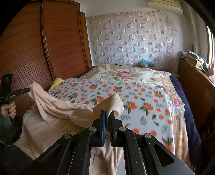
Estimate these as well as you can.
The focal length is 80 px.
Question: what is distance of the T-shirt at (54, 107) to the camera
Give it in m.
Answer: 0.229 m

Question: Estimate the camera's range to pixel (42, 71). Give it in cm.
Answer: 71.5 cm

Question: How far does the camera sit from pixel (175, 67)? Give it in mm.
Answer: 1449 mm

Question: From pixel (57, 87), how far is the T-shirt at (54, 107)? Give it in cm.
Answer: 21.6 cm

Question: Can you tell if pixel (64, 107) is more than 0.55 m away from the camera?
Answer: No

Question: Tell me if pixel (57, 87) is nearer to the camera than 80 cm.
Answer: Yes

